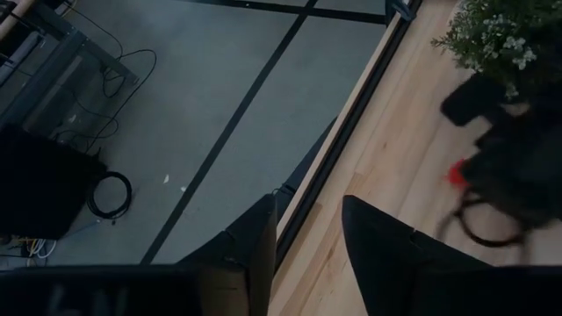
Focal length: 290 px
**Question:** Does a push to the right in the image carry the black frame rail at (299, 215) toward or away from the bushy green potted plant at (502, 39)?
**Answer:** Toward

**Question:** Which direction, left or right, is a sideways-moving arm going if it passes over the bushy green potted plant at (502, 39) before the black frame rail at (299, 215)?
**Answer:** Left

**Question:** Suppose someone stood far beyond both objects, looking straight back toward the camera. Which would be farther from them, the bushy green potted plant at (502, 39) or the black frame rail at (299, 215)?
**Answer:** The bushy green potted plant

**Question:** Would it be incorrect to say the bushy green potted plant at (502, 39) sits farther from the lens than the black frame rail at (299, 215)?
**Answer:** Yes

